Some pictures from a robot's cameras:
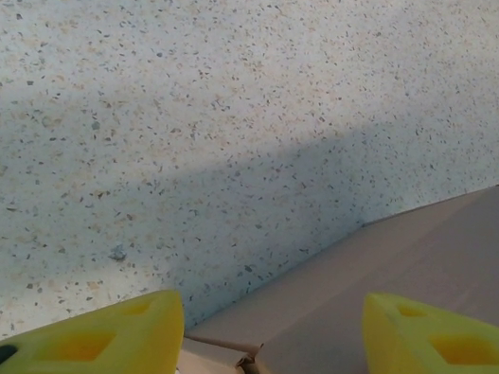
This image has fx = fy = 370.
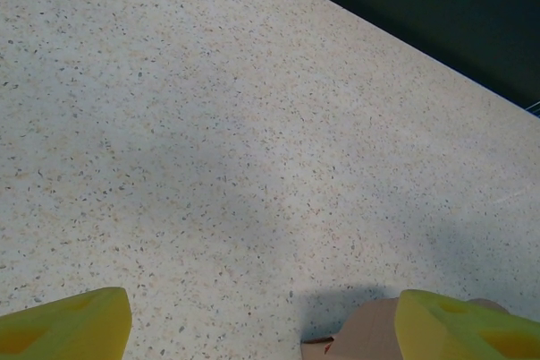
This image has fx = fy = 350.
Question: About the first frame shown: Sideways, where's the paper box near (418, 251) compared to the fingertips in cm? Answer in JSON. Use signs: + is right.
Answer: {"right_cm": 5.9}

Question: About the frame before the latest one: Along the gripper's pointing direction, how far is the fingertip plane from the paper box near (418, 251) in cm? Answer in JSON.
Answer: {"estimate_cm": 5.1}

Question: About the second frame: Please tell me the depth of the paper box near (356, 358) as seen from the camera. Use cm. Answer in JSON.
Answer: {"estimate_cm": 20.8}

